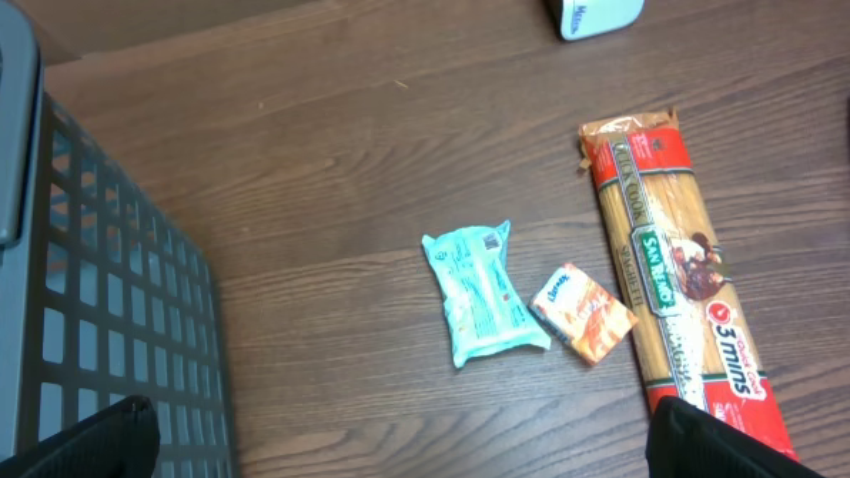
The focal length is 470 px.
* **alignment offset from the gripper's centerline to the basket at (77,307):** 0.163 m to the left, 0.055 m down.
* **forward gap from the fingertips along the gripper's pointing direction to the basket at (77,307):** 0.130 m.
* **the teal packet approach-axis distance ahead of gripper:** 0.255 m.
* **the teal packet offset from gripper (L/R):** 0.083 m to the right.
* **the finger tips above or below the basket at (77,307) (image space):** Below.
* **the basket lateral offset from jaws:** 0.163 m to the left.
